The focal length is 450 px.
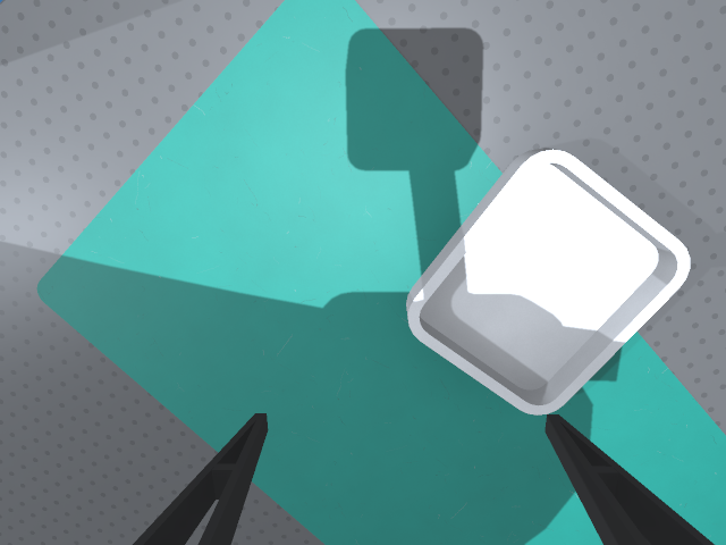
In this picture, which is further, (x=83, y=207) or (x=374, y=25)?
(x=83, y=207)

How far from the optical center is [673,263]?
236 mm

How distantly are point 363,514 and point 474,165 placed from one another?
241 millimetres

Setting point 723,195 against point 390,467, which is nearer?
point 723,195

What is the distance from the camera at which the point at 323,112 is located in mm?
239

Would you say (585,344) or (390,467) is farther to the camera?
(390,467)

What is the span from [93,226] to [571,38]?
0.28m

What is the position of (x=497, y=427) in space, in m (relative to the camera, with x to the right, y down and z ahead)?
(0.085, 0.098, 0.287)

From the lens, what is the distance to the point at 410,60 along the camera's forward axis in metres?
0.23

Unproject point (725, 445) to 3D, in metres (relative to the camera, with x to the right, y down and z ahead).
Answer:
(0.226, 0.108, 0.283)

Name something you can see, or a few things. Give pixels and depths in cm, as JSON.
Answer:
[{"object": "tray", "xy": [545, 282], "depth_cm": 25.6}]

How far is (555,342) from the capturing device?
0.872 ft

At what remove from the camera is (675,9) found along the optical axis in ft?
0.72

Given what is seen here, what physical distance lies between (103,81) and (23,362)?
185 mm

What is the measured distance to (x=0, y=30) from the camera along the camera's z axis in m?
0.24

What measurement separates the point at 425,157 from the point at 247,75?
10.2 cm

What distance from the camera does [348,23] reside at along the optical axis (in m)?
0.23

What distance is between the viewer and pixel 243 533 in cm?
32.1
